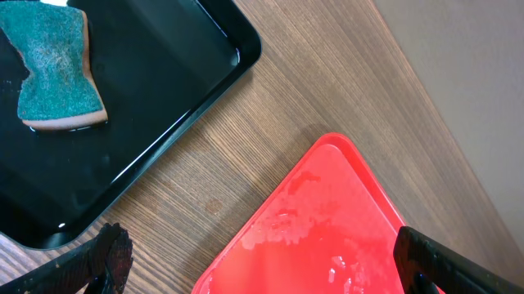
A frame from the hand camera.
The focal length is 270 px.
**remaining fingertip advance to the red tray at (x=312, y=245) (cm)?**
18.4 centimetres

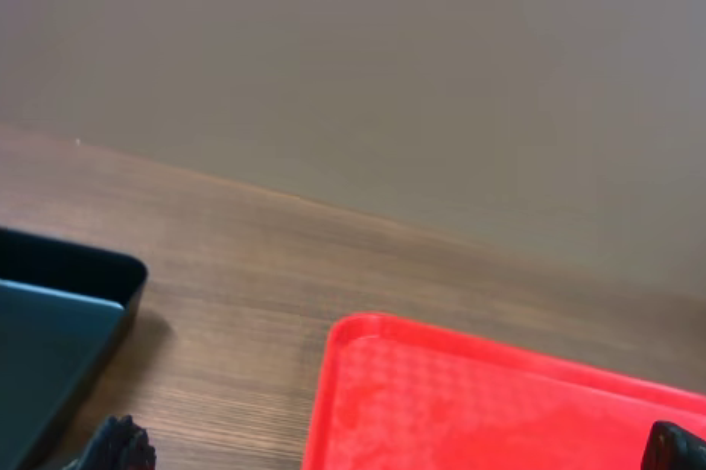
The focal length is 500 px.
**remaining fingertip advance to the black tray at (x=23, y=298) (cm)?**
21.4 centimetres

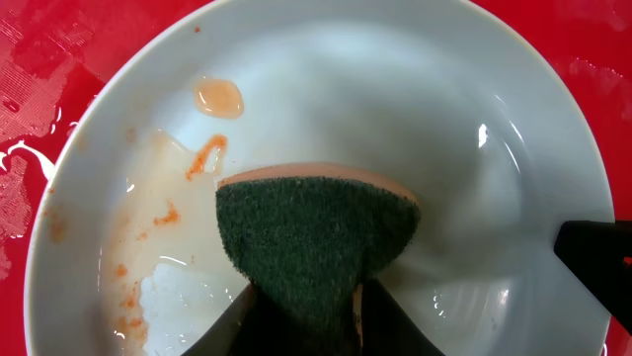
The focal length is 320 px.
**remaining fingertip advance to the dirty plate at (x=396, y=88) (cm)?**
4.9 centimetres

